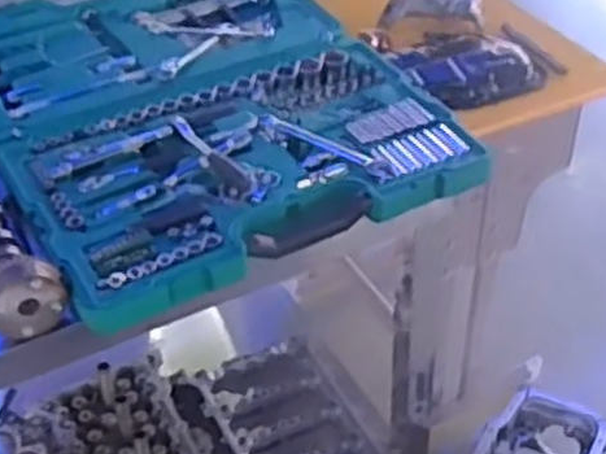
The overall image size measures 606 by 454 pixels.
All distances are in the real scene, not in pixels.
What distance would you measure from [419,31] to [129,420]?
811 millimetres

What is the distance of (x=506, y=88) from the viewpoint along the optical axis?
55.48 inches

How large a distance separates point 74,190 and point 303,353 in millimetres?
764

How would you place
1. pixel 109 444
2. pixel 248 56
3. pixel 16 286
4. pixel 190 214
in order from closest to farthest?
pixel 16 286 → pixel 190 214 → pixel 248 56 → pixel 109 444

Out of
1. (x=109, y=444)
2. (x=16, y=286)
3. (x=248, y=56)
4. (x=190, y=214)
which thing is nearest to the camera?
(x=16, y=286)

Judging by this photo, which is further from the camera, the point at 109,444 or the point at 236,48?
the point at 109,444

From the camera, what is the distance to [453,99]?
1.372m

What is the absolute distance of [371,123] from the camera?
49.06 inches

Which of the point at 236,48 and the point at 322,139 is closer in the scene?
the point at 322,139

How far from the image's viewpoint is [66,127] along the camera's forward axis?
128.4cm

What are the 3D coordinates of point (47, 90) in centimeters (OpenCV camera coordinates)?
(-35.8, -19.2, 136.4)

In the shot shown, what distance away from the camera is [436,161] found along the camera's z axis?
1.172 m

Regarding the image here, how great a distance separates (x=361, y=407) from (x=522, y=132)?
0.567m

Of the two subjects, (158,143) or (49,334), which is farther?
(158,143)

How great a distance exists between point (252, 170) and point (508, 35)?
22.69 inches

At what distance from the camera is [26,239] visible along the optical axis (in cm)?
112.5

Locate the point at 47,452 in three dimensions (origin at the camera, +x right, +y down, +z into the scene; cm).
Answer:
(-43.0, 38.0, 161.2)

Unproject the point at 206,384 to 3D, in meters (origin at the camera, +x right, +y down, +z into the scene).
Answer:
(-0.180, 0.296, 1.776)

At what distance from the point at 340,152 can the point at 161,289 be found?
0.301 m

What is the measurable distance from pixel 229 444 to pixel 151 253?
2.188 feet

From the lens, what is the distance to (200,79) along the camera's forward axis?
1.366 meters

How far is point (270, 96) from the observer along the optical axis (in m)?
1.313

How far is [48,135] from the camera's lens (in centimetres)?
127.3
